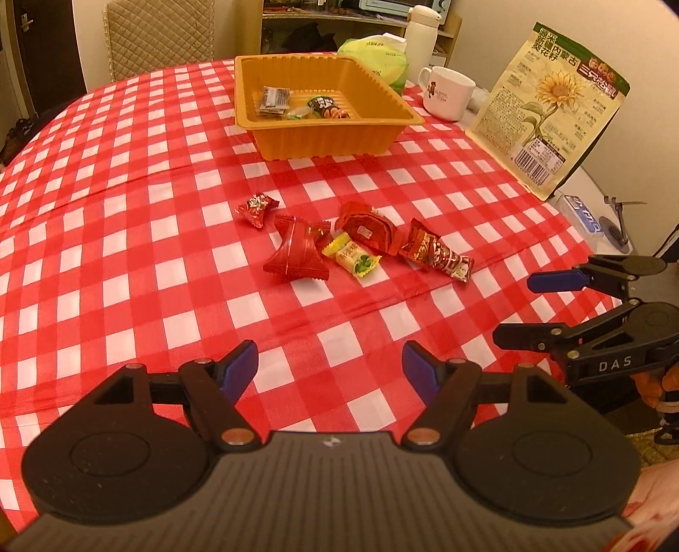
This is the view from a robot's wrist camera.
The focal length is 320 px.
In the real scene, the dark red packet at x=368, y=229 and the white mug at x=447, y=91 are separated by 354 millimeters, point to point.
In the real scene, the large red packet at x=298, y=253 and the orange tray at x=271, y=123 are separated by 146 millimeters, point to point.
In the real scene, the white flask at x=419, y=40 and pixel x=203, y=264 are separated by 615 millimeters, point to point.
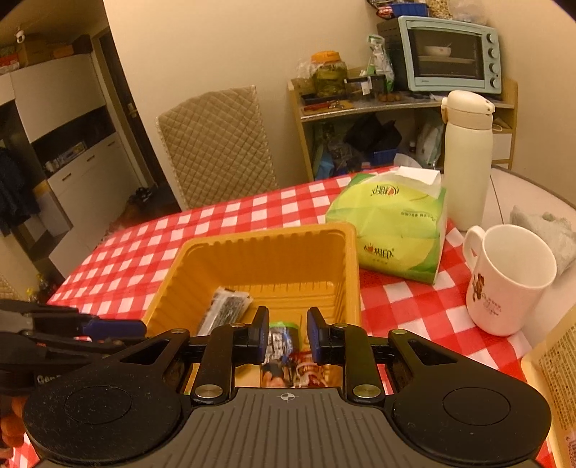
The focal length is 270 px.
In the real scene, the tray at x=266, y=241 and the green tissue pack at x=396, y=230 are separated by 144 millimeters, point to point.
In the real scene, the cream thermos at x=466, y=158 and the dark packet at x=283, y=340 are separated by 300 millimeters, point to point.
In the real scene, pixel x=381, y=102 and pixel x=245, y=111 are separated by 509 millimeters, point to point.
